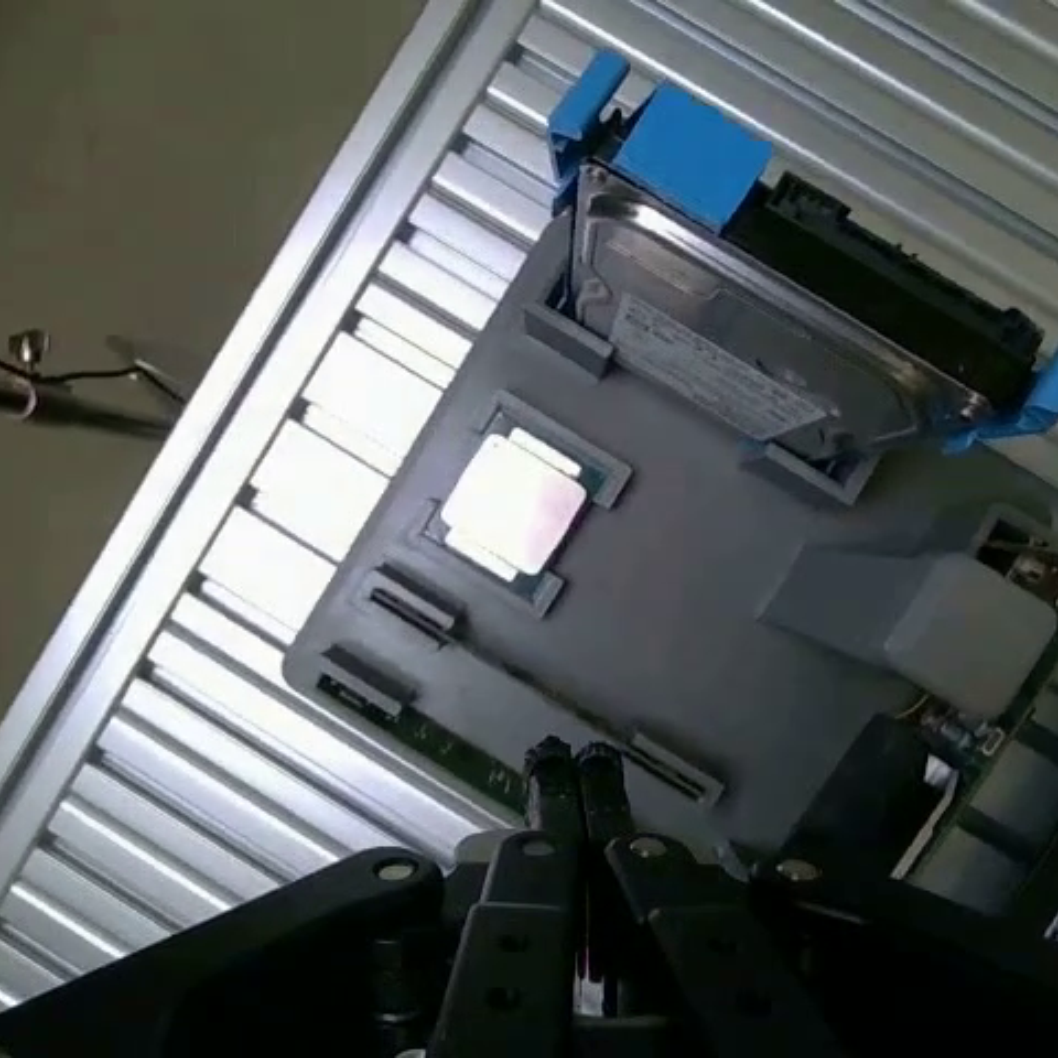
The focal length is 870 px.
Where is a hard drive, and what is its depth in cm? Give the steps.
Location: (799, 329)
Endpoints: (577, 191), (963, 427)
Size in the image = √((963 - 577)² + (427 - 191)²) = 452 px
True size ≈ 9.8 cm
Distance from the camera = focal length · true size / size in the image = 870 · 9.8 / 452 = 18.9 cm
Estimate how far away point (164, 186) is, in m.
1.18
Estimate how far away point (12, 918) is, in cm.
34.3
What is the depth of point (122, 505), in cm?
118.2
